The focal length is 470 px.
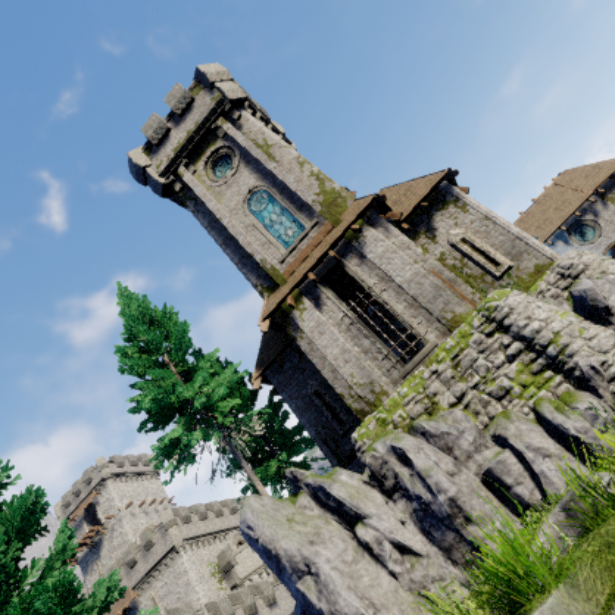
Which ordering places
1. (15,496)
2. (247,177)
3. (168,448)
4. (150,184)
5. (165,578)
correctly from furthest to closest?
(165,578), (150,184), (247,177), (168,448), (15,496)

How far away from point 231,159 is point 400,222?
936 cm

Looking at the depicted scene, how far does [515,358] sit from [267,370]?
11.5 meters

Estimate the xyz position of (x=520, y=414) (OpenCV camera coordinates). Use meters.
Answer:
(5.80, 2.86, 14.11)

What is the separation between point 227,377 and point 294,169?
987 centimetres

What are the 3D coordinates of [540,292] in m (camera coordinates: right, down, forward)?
(8.36, -0.68, 18.09)

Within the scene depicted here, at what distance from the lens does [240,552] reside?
53.8 metres

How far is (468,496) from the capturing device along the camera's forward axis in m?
12.5

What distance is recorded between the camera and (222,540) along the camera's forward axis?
57.0m

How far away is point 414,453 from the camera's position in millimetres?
13760

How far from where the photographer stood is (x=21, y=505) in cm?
940

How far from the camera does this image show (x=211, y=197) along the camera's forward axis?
22.7m

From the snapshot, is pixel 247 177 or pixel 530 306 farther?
pixel 247 177

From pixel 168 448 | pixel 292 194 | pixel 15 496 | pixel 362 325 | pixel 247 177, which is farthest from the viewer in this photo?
pixel 247 177

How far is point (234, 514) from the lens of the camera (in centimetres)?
6174

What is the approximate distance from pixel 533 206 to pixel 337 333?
27152mm

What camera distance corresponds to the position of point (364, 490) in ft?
49.7

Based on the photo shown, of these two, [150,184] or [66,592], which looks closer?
[66,592]

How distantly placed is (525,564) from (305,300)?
14630 mm

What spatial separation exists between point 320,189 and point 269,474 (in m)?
13.2

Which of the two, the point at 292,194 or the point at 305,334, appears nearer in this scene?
the point at 305,334

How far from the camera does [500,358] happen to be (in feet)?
49.5

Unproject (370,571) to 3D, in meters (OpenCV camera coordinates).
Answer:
(1.58, 7.00, 13.67)
